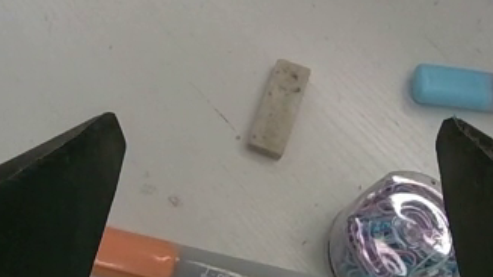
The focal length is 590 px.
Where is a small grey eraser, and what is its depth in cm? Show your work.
Pixel: (275, 117)
Opposite edges: (263, 153), (293, 64)
Span in pixels = sqrt((293 - 263)**2 + (153 - 64)**2) = 94 px
Actual span ~ 5.5 cm
Depth = focal length * actual span / span in pixels = 590 * 5.5 / 94 = 34.5 cm
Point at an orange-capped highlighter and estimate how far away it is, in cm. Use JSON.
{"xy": [185, 273], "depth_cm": 28.2}
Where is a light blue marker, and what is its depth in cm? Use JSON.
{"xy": [463, 88], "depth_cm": 34.5}
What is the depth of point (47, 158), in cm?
11.1
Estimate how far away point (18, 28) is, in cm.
33.6
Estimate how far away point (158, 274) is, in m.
0.278
